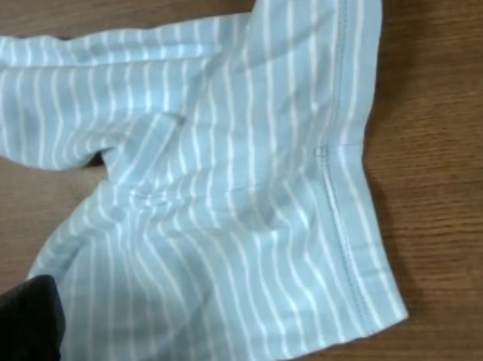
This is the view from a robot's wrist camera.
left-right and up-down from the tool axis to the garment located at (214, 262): left: 4.7 centimetres, down: 9.6 centimetres
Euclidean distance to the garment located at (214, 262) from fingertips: 16.4 centimetres
